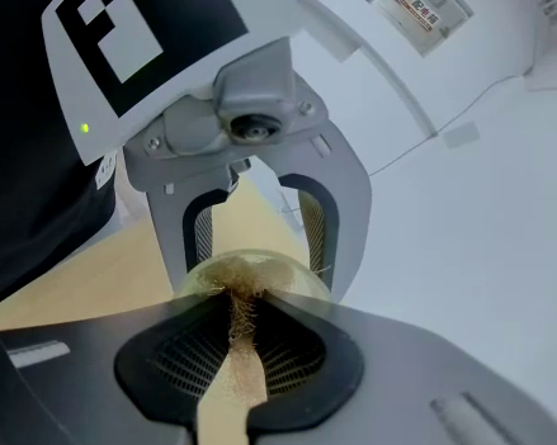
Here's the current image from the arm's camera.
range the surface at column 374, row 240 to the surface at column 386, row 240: 6cm
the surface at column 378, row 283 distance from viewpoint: 66cm
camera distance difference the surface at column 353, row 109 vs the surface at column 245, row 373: 91cm
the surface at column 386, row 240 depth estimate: 81cm
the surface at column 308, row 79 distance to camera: 101cm
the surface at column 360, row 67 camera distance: 88cm
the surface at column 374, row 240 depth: 85cm
